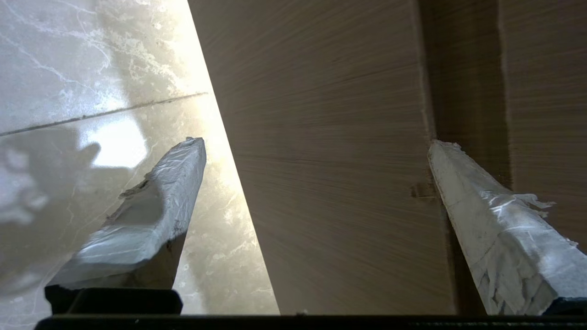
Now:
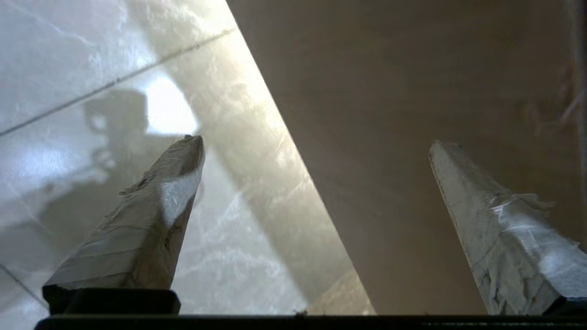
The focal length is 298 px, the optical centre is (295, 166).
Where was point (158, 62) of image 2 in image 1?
[129, 108]
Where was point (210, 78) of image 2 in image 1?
[175, 130]
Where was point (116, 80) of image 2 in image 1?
[82, 116]
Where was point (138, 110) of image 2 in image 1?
[96, 147]
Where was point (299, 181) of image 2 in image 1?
[243, 240]
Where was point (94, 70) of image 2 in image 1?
[62, 104]
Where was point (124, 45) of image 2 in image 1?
[99, 87]
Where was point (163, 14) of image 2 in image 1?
[144, 68]
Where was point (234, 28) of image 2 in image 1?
[208, 91]
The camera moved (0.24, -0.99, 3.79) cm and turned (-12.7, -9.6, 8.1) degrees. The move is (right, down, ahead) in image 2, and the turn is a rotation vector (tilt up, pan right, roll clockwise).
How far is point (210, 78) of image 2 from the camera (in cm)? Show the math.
In image 1: (175, 130)
Lens distortion: small
Corrected for the turn = (175, 130) rotated by (12.7, 9.6, -8.1) degrees = (217, 78)
Disparity in x = 217 - 210 = 7 px, too small to triangulate
Depth by eye ≈ 48.0 cm
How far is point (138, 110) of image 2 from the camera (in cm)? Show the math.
In image 1: (96, 147)
Lens distortion: small
Corrected for the turn = (96, 147) rotated by (12.7, 9.6, -8.1) degrees = (152, 107)
Disparity in x = 152 - 138 = 14 px
Pixels from centre = 152 - 295 = -143 px
Depth = (focal length * move right - pixels from centre * move ahead) / disparity = (298 * 0.24 - (-143) * 3.79) / 14 = (71.52 - (-541.97)) / 14 = 613.49 / 14 = 43.8 cm
